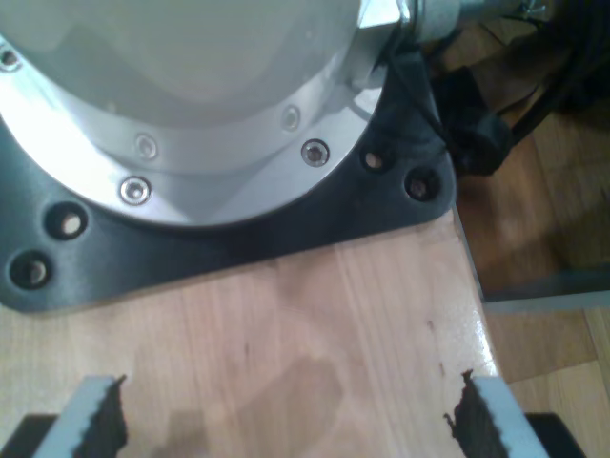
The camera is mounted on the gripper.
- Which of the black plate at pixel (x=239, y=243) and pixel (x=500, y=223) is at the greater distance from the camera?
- Pixel (x=500, y=223) is deeper.
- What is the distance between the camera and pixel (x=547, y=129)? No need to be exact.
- It's about 96cm away.
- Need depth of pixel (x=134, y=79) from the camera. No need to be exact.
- Approximately 8cm.
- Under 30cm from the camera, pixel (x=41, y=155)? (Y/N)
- Y
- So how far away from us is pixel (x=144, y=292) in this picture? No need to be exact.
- 18cm from the camera.
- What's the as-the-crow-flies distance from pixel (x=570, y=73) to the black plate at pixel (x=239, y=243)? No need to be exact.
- 19cm
